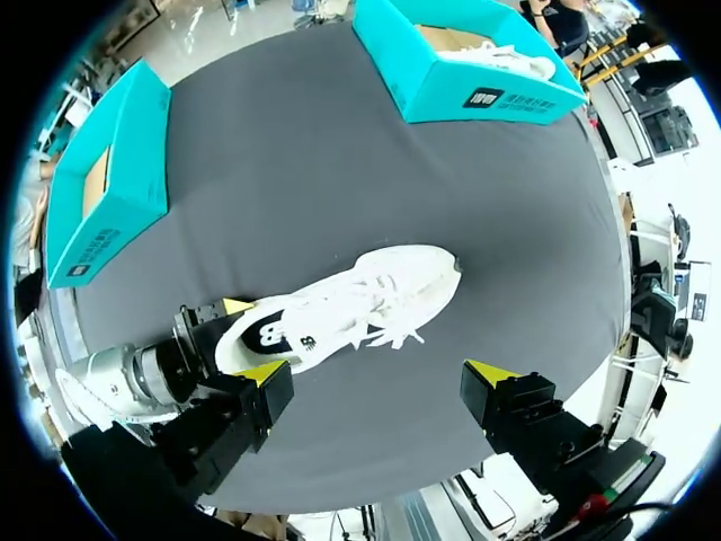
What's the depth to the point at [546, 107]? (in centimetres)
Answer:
26.3 cm
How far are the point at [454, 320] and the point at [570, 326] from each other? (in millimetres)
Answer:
308 mm
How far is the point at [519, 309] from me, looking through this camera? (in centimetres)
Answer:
34.5 cm
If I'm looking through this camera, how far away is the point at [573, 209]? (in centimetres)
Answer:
36.4 cm
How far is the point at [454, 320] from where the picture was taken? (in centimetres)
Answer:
32.6 cm
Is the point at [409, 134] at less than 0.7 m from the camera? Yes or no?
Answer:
Yes
